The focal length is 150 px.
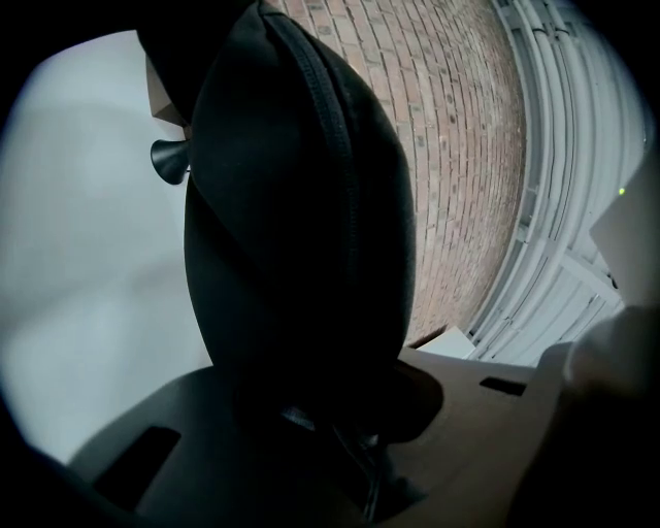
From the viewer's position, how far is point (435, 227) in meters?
0.563

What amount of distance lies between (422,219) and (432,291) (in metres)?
0.476

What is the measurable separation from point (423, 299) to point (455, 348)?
2.124ft

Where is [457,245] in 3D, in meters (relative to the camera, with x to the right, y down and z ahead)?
(0.638, -0.086, 0.659)

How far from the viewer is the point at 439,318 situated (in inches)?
39.53

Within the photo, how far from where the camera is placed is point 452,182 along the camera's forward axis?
0.476 m

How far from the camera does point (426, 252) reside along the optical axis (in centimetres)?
61.6

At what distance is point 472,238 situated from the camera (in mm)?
671

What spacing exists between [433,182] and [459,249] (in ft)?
1.407

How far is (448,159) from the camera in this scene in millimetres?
425

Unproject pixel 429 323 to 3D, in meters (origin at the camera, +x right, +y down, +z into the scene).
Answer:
(0.723, 0.444, 0.992)

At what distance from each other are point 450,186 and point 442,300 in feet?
2.400

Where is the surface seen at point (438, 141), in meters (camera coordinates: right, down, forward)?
(0.368, -0.415, 0.388)

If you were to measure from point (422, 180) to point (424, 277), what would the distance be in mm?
458

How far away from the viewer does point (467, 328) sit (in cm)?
151.9

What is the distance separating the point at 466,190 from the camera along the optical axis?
1.671ft

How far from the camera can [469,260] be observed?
2.491 ft
